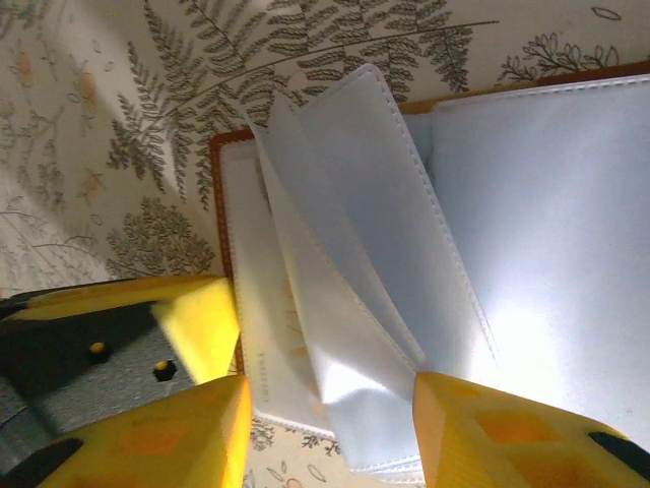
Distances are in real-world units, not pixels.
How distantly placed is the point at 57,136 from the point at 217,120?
11.3 cm

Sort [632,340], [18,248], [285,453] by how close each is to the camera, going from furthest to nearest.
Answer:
[18,248]
[285,453]
[632,340]

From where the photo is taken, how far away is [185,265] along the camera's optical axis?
0.533 ft

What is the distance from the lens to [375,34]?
10.7 centimetres

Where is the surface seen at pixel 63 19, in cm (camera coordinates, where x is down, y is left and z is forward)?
(-10.2, 12.1, 17.9)

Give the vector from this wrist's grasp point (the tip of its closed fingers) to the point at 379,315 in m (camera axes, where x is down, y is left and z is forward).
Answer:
(-0.017, -0.012, 0.010)

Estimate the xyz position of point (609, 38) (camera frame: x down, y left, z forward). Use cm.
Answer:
(-4.3, -5.9, 8.2)

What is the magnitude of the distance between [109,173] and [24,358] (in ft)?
0.360

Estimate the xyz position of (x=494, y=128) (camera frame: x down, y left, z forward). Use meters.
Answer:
(-0.027, -0.039, 0.093)

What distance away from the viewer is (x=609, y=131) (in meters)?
0.083

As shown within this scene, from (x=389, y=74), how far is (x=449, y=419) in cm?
8.5

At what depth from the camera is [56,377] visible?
95mm

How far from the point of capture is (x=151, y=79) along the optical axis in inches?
6.12

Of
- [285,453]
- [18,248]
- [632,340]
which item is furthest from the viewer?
[18,248]

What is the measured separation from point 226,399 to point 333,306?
40 mm

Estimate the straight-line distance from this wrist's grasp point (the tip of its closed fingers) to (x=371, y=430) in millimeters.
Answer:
25

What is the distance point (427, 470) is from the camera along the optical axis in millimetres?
84

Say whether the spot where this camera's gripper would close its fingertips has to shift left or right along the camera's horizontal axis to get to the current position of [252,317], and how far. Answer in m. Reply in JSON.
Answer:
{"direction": "left", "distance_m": 0.027}

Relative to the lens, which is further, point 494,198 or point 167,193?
point 167,193

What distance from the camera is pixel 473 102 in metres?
0.095

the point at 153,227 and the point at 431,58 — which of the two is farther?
the point at 153,227

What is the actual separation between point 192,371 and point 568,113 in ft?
0.375

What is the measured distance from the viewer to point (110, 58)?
16.7 cm

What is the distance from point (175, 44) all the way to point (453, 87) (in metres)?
0.106

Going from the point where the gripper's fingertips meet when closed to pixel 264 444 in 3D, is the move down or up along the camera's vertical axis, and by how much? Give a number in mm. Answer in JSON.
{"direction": "down", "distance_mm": 44}

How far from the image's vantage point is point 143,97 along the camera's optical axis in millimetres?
159
